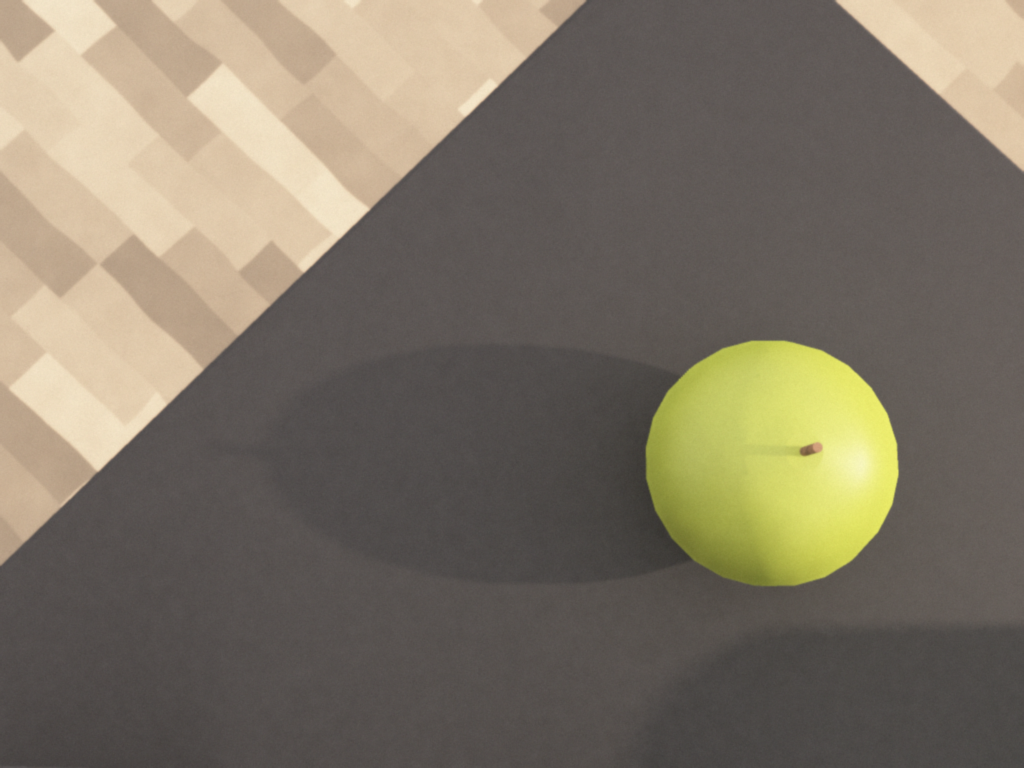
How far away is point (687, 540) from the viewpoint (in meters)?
0.305

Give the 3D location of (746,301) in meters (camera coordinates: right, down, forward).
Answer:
(0.071, -0.025, 0.355)

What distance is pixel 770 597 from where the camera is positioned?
1.122 ft

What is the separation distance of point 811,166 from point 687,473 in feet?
0.403

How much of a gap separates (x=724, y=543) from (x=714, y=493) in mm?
14

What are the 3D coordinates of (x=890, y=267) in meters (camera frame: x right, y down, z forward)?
(0.116, -0.036, 0.360)

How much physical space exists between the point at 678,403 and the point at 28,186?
1005mm

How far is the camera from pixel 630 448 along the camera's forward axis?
1.135 ft

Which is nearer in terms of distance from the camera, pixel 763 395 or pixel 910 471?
pixel 763 395

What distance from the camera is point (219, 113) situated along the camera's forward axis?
3.836 ft

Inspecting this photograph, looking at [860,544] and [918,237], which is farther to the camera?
[918,237]

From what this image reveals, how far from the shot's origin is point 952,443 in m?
0.353

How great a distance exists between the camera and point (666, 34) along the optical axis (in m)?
0.367

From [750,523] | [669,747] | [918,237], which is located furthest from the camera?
[918,237]

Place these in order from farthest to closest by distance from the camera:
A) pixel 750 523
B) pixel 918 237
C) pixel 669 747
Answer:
pixel 918 237 → pixel 669 747 → pixel 750 523

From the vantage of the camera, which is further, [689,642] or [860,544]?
[689,642]

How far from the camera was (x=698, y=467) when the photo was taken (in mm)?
294

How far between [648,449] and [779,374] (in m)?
0.042

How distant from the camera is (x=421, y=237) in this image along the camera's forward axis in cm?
35.1

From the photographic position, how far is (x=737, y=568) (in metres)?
0.300

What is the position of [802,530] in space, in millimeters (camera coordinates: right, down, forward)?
(72, 36, 289)

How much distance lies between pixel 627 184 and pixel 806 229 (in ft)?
0.187

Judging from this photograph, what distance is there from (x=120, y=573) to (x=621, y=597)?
14.2cm
